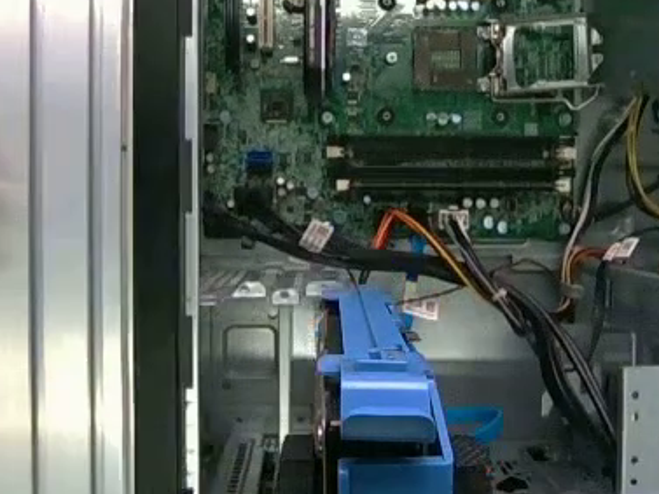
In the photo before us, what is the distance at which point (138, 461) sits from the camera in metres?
0.303

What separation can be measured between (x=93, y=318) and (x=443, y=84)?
28.2 centimetres

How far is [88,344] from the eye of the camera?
0.474m

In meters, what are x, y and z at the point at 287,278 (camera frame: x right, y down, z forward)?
(-0.024, 0.017, 0.395)

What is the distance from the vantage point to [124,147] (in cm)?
46.5

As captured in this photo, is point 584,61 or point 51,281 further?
point 51,281

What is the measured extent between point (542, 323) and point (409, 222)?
0.313 feet

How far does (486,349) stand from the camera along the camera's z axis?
19.06 inches

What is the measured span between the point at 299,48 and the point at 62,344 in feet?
0.839

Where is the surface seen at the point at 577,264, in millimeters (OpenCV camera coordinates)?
(159, 11, 444)

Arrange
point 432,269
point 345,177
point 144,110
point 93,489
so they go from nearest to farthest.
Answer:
1. point 144,110
2. point 432,269
3. point 345,177
4. point 93,489

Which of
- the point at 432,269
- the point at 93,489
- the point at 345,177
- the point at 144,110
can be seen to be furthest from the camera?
the point at 93,489

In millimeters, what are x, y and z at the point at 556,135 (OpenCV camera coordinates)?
(150, -74, 454)

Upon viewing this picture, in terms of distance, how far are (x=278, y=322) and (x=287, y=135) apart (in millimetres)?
125

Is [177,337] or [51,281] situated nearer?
[177,337]

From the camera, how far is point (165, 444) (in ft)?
0.993

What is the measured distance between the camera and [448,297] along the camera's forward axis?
480mm

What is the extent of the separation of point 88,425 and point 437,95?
324 millimetres

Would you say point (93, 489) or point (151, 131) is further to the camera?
point (93, 489)

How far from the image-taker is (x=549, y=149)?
1.468 feet

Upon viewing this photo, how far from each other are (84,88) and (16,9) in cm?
7.1

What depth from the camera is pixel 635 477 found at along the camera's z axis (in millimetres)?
322

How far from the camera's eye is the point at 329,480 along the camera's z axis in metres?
0.135
